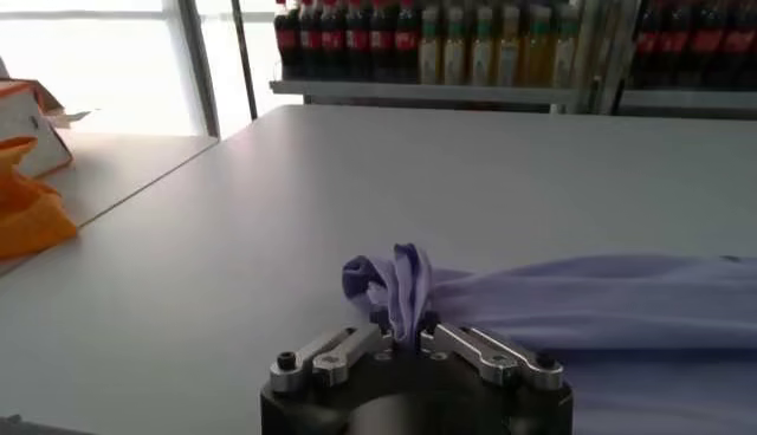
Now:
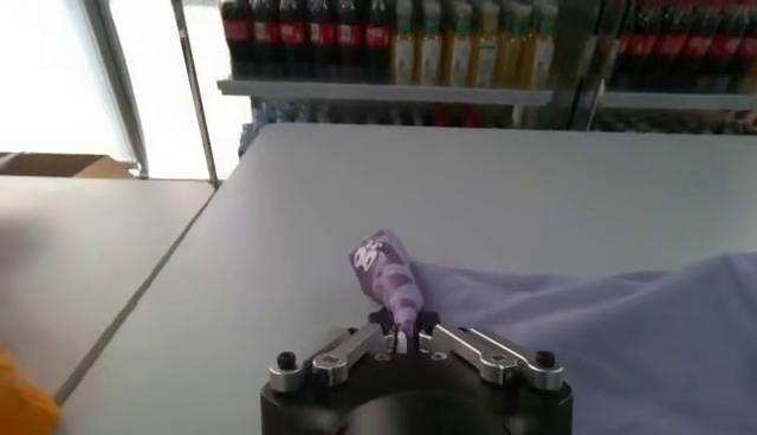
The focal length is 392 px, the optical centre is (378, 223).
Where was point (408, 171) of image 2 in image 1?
[369, 137]
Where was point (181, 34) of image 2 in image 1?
[241, 47]
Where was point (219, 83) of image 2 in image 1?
[271, 83]
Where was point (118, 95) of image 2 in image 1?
[202, 98]
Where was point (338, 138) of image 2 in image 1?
[329, 115]
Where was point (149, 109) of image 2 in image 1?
[225, 111]
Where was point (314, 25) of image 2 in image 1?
[349, 32]
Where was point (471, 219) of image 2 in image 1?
[397, 166]
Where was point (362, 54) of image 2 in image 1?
[392, 57]
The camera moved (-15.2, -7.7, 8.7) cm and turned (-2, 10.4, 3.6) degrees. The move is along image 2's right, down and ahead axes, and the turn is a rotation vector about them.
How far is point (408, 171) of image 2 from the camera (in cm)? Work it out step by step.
Same point in image 1: (369, 137)
Lens distortion: small
Without the rotation = (369, 137) rotated by (2, -10.4, -3.6) degrees = (290, 123)
Parallax in x = 290 − 408 = -118 px
Pixels from centre = 290 − 378 = -88 px
Depth = (focal length × move right − pixels from centre × move ahead) ÷ parallax = (392 × (-15.2) − (-88) × 8.7) ÷ (-118) = (-5958.4 − (-765.6)) ÷ (-118) = -5192.8 ÷ (-118) = 44.0 cm
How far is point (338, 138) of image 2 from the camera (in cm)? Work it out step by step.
Same point in image 1: (329, 115)
Lens distortion: small
Without the rotation = (329, 115) rotated by (2, -10.4, -3.6) degrees = (246, 101)
Parallax in x = 246 − 338 = -92 px
Pixels from centre = 246 − 378 = -132 px
Depth = (focal length × move right − pixels from centre × move ahead) ÷ parallax = (392 × (-15.2) − (-132) × 8.7) ÷ (-92) = (-5958.4 − (-1148.4)) ÷ (-92) = -4810 ÷ (-92) = 52.3 cm
